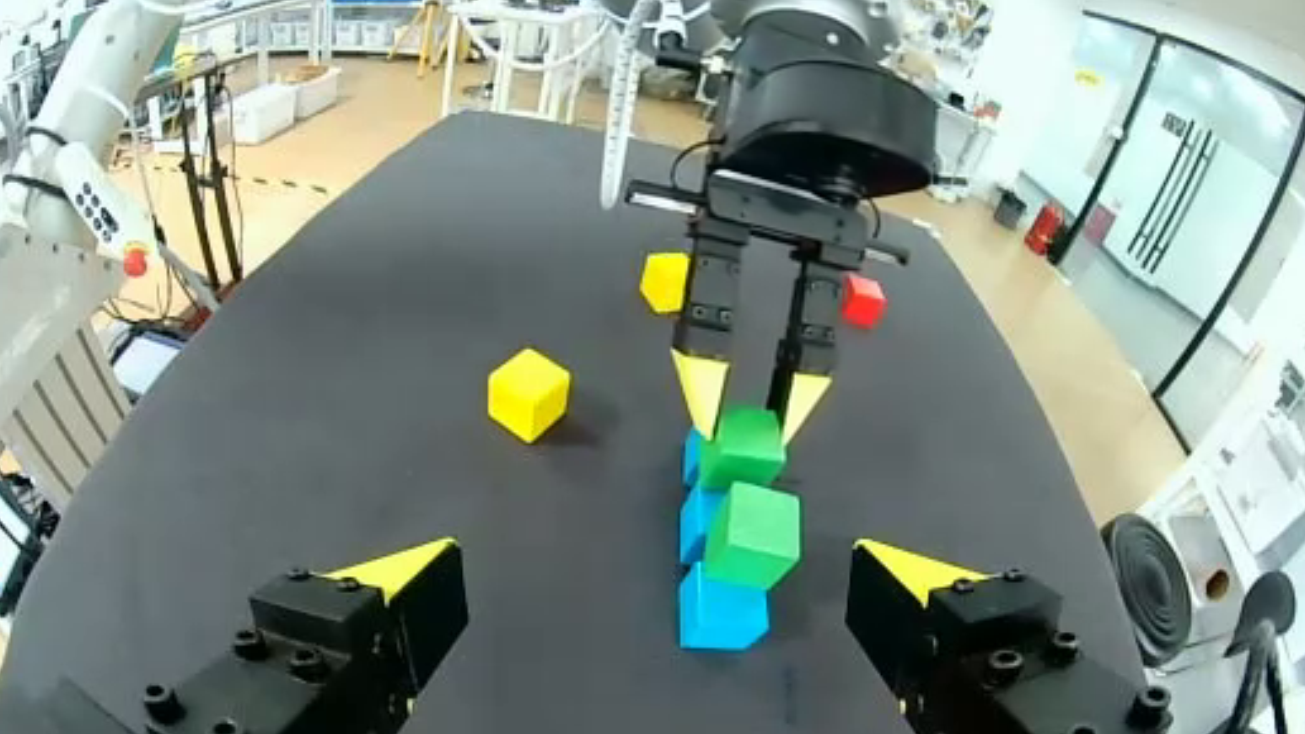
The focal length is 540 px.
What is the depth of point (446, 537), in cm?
21.5
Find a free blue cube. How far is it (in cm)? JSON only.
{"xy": [719, 613], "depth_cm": 19.3}
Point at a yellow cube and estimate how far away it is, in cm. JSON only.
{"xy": [527, 391], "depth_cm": 25.4}
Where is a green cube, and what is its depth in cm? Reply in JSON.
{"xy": [752, 545], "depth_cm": 18.6}
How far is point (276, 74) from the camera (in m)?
2.45
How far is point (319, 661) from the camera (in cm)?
5.1
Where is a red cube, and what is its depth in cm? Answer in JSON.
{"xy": [866, 297], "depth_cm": 42.4}
